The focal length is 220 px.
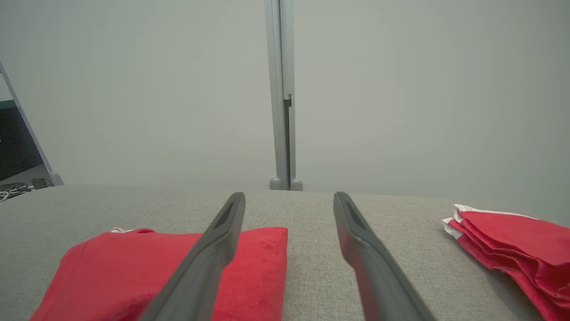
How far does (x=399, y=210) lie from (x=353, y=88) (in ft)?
1.197

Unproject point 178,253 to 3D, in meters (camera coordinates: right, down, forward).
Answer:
(-0.085, 0.060, 0.175)

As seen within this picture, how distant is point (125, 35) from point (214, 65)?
0.883ft

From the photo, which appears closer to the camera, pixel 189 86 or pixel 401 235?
pixel 401 235

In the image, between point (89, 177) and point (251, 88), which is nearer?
point (251, 88)

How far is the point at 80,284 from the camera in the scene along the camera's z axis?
15.0 centimetres

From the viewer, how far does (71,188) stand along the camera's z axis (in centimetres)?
45.7

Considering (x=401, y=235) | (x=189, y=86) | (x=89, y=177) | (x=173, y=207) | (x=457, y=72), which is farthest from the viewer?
(x=89, y=177)

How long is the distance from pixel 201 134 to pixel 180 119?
7.9 centimetres

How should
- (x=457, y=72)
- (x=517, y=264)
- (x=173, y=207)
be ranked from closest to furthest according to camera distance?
1. (x=517, y=264)
2. (x=173, y=207)
3. (x=457, y=72)

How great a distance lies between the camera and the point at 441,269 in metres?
0.211

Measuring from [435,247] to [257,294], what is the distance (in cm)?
20.6

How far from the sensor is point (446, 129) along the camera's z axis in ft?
1.832

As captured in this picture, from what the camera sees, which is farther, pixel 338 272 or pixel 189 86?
pixel 189 86

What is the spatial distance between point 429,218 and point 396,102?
1.210ft

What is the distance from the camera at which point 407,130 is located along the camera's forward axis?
57.7cm

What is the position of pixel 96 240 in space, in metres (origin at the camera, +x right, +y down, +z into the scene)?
(-0.170, 0.056, 0.193)

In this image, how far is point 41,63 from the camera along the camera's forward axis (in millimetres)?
659

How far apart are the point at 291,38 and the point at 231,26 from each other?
154 mm

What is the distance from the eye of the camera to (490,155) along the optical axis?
22.22 inches

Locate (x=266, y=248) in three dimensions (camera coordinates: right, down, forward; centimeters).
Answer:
(-1.6, 5.9, 18.3)

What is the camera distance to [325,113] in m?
0.597

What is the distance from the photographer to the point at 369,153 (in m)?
0.620
